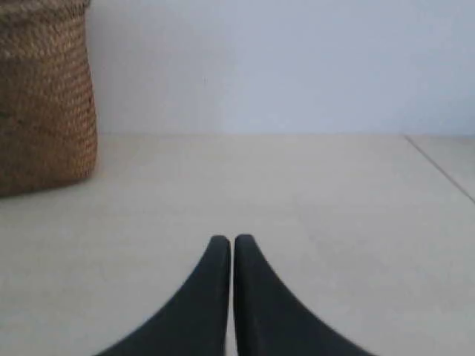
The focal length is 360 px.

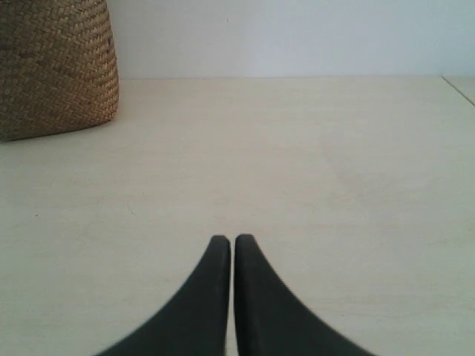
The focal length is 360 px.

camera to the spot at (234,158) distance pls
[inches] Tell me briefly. Approximately 18.1 in.
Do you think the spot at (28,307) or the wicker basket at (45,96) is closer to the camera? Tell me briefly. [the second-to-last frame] The nearer one is the spot at (28,307).
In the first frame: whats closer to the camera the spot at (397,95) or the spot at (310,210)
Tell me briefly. The spot at (310,210), it seems.
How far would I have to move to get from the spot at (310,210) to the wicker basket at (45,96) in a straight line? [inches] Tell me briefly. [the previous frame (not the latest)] It's about 14.3 in.
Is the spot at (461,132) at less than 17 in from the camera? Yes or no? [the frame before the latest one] no
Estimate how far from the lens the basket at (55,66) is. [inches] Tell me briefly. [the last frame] 17.7 in from the camera.
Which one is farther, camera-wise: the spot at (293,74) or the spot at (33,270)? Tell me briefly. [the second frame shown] The spot at (293,74) is further away.
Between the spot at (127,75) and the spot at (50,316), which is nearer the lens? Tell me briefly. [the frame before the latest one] That would be the spot at (50,316).
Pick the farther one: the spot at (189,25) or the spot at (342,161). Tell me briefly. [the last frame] The spot at (189,25), by depth.
